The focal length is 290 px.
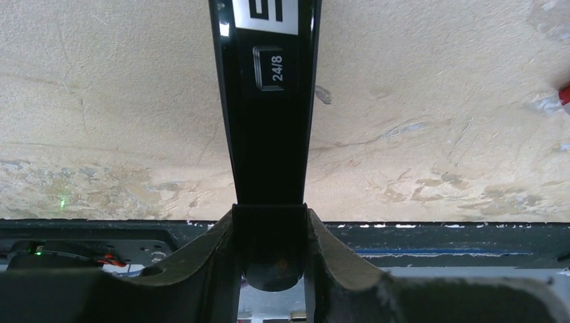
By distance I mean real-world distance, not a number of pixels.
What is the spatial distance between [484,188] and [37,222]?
0.35m

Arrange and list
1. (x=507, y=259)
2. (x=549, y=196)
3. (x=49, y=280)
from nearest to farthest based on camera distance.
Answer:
1. (x=49, y=280)
2. (x=549, y=196)
3. (x=507, y=259)

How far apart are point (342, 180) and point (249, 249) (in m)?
0.10

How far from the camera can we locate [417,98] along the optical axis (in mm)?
132

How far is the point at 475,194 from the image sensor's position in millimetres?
212

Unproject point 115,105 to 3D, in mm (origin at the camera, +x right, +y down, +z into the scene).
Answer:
(-79, -27, 131)

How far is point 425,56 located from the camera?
0.371 ft

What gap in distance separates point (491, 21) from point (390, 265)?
0.946ft

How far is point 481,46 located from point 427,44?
0.070ft

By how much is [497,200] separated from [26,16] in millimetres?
289

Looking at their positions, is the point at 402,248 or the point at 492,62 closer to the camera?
the point at 492,62

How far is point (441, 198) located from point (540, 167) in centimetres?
6.2

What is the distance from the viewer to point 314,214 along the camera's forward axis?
12.7 cm

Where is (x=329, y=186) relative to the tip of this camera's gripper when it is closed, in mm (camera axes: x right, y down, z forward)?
(35, -9, 49)

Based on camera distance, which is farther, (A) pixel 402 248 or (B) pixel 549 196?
(A) pixel 402 248

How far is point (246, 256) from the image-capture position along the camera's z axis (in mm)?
114

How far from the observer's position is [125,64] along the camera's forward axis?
11.3 cm

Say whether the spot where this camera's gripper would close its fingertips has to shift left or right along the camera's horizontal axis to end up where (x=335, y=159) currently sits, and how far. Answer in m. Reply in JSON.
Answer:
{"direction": "right", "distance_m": 0.035}

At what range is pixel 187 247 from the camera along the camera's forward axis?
9.1cm

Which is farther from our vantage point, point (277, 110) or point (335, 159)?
point (335, 159)

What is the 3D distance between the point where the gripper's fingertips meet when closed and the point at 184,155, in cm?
6.2

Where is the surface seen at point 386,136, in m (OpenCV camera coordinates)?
(0.052, -0.014, 0.154)

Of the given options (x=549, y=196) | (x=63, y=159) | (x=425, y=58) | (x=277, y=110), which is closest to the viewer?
(x=277, y=110)

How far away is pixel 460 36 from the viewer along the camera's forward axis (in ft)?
0.35

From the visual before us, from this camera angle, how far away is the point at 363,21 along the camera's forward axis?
0.10 m

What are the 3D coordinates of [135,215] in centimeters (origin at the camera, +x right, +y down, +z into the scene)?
(-12.3, 4.1, 22.9)

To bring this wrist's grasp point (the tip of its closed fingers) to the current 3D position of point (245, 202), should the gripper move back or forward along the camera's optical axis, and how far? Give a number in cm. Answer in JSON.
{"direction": "back", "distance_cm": 3.8}
